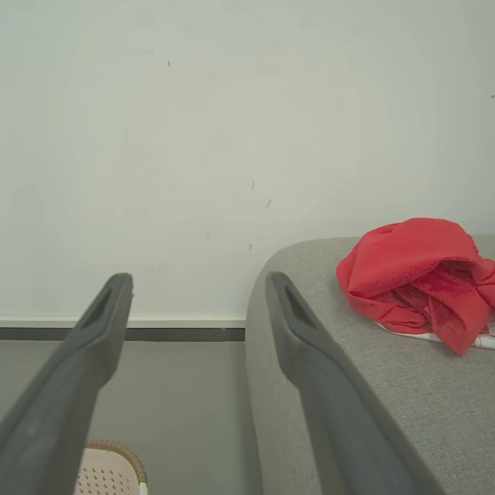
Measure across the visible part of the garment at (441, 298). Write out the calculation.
True span ≈ 10.9 cm
Opposite edges: (428, 340), (464, 230)
Span in pixels = √((464 − 428)² + (340 − 230)²) = 116 px
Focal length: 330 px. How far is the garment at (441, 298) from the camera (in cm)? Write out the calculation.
Distance = focal length × true span ÷ span in pixels = 330 × 10.9 ÷ 116 = 31.0 cm
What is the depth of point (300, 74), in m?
0.547
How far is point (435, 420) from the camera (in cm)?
24.3
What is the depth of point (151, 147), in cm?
61.0
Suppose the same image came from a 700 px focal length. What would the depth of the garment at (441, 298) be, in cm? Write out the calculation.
Distance = focal length × true span ÷ span in pixels = 700 × 10.9 ÷ 116 = 65.8 cm
